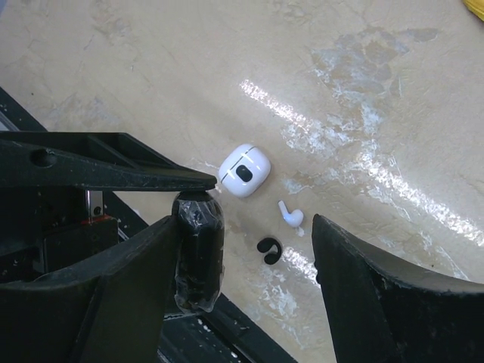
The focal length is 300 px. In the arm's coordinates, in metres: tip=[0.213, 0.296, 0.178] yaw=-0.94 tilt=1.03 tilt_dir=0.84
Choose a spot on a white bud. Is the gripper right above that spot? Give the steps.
White bud: pixel (290, 217)
Where the gripper would land: (297, 222)
Gap right in the picture ≈ -0.006 m
Gap up in the picture ≈ 0.005 m
Picture right, in the arm's axes = (cos(yaw), sin(yaw)) = (cos(-0.94), sin(-0.94)) = (0.590, -0.808)
Picture up, in the arm's axes = (-sin(yaw), cos(yaw)) = (0.808, 0.590)
Move = gap right · picture right + gap up · picture up = -0.006 · (0.590, -0.808) + 0.005 · (0.808, 0.590) = (0.001, 0.008) m
New position = tip + move = (0.213, 0.296) + (0.001, 0.008) = (0.214, 0.304) m
Distance to move = √(0.001² + 0.008²) = 0.008 m
Lined up (within 0.02 m)? 0.008 < 0.02, so yes
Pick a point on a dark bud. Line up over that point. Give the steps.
Dark bud: pixel (267, 250)
Where the gripper would land: (297, 222)
Gap right in the picture ≈ -0.032 m
Gap up in the picture ≈ -0.029 m
Picture right, in the arm's axes = (cos(yaw), sin(yaw)) = (cos(-0.94), sin(-0.94)) = (0.590, -0.808)
Picture up, in the arm's axes = (-sin(yaw), cos(yaw)) = (0.808, 0.590)
Move = gap right · picture right + gap up · picture up = -0.032 · (0.590, -0.808) + (-0.029) · (0.808, 0.590) = (-0.042, 0.009) m
New position = tip + move = (0.213, 0.296) + (-0.042, 0.009) = (0.171, 0.305) m
Distance to move = √((-0.042)² + 0.009²) = 0.043 m
Lined up to begin with (within 0.02 m)? 0.043 ≥ 0.02, so no
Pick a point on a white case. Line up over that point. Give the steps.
White case: pixel (243, 170)
Where the gripper would land: (297, 222)
Gap right in the picture ≈ -0.050 m
Gap up in the picture ≈ 0.052 m
Picture right, in the arm's axes = (cos(yaw), sin(yaw)) = (cos(-0.94), sin(-0.94)) = (0.590, -0.808)
Picture up, in the arm's axes = (-sin(yaw), cos(yaw)) = (0.808, 0.590)
Move = gap right · picture right + gap up · picture up = -0.050 · (0.590, -0.808) + 0.052 · (0.808, 0.590) = (0.013, 0.071) m
New position = tip + move = (0.213, 0.296) + (0.013, 0.071) = (0.226, 0.367) m
Distance to move = √(0.013² + 0.071²) = 0.072 m
Lined up to begin with (within 0.02 m)? 0.072 ≥ 0.02, so no
